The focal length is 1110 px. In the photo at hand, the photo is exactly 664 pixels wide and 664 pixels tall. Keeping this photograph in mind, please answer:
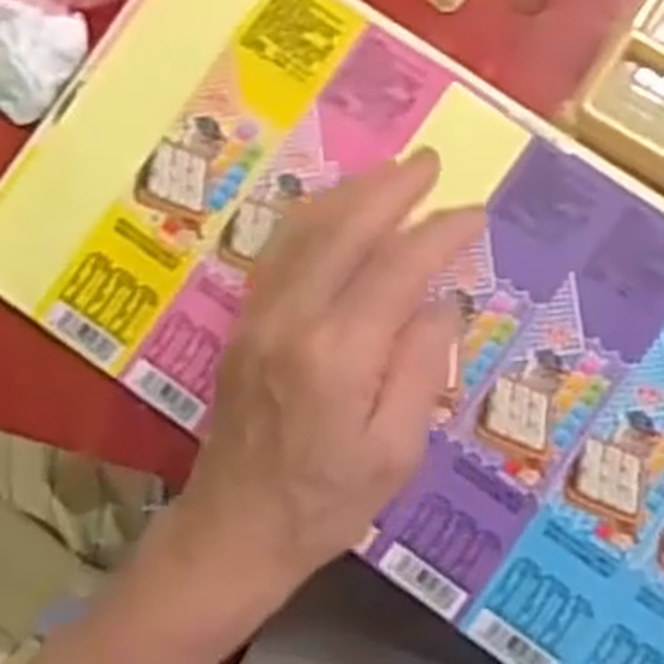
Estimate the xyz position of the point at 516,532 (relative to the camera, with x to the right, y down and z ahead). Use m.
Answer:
(0.069, 0.074, 0.410)

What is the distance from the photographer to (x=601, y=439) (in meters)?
0.409

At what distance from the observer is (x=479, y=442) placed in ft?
1.367

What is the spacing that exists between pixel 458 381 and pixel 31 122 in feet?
0.657

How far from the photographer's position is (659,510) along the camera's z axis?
0.402m

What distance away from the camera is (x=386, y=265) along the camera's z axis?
1.118ft

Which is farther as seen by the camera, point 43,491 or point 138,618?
point 43,491

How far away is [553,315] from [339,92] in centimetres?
12.1

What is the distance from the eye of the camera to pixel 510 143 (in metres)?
0.424

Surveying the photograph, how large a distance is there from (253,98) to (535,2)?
4.61 inches

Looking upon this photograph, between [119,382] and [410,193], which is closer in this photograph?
[410,193]

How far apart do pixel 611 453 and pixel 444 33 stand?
0.574ft

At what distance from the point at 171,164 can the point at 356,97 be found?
0.078 metres

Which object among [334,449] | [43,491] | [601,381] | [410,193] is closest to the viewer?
[334,449]

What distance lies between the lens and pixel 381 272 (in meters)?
0.339

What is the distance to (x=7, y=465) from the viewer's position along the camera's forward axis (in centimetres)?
87.3

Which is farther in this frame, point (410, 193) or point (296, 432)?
point (410, 193)

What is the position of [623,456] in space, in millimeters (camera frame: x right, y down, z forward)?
(108, 46, 407)

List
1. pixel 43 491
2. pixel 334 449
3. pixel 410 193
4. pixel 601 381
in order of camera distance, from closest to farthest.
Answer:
pixel 334 449
pixel 410 193
pixel 601 381
pixel 43 491

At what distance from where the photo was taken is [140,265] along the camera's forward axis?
0.438m

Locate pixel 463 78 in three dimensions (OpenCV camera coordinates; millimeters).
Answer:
(51, -99, 428)

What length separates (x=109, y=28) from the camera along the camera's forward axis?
450mm

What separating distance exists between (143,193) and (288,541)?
16.5cm
